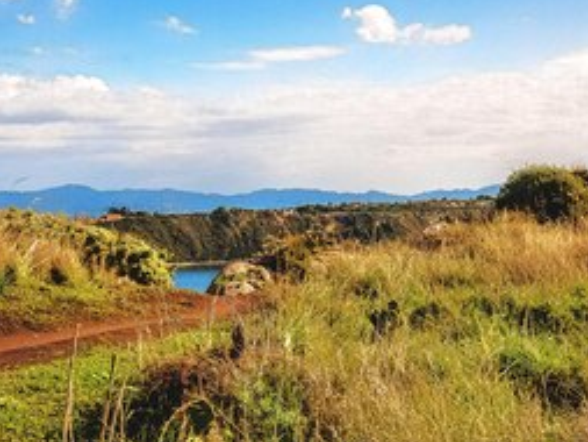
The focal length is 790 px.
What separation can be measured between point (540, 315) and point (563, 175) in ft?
39.4

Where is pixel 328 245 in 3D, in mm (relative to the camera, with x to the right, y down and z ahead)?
(750, 509, 16296)

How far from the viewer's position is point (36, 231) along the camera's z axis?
15535 millimetres

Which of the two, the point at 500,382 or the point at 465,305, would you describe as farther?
the point at 465,305

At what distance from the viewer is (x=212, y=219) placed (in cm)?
2911

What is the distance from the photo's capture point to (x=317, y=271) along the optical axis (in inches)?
478

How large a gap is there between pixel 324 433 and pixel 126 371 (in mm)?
2251

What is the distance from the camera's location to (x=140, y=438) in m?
5.63

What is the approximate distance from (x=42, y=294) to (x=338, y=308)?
4.73 metres

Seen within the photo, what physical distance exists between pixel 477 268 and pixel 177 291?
612cm

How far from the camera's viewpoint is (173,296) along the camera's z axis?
46.7ft

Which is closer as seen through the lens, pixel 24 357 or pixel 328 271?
pixel 24 357

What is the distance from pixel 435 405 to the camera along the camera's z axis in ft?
17.7

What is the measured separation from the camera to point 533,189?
19557 mm

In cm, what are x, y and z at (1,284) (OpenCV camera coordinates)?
(-396, 87, 1125)

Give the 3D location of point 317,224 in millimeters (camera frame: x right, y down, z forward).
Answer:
(771, 118, 24581)

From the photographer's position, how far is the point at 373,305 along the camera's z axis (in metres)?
9.59

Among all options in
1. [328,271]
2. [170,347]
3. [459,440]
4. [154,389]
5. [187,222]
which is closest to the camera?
[459,440]

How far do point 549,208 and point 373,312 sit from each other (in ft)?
35.9

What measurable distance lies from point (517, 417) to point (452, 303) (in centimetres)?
395

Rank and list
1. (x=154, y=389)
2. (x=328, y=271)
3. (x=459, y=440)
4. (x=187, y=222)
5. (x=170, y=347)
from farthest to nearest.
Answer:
(x=187, y=222) → (x=328, y=271) → (x=170, y=347) → (x=154, y=389) → (x=459, y=440)

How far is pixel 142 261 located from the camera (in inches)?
627
